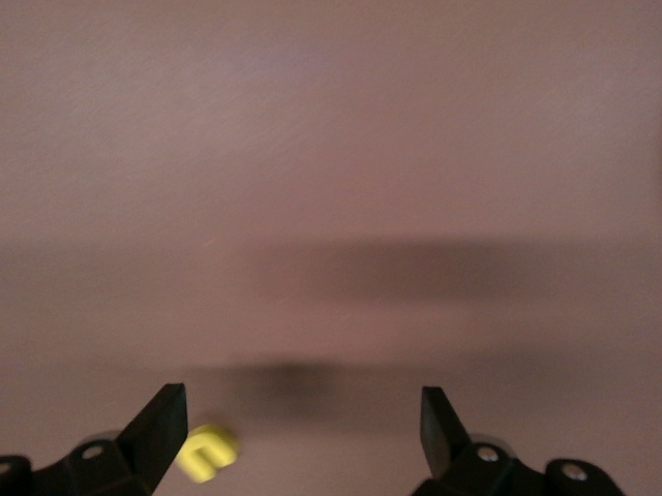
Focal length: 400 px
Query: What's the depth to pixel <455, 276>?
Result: I'd estimate 19.9 cm.
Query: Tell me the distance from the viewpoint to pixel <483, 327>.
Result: Depth: 20.3 cm.
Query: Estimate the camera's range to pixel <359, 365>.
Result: 20.6 cm or so.
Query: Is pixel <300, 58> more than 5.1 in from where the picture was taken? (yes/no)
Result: Yes.
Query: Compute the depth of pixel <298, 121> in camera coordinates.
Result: 18.7 cm.
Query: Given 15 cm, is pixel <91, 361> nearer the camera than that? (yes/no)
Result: No.
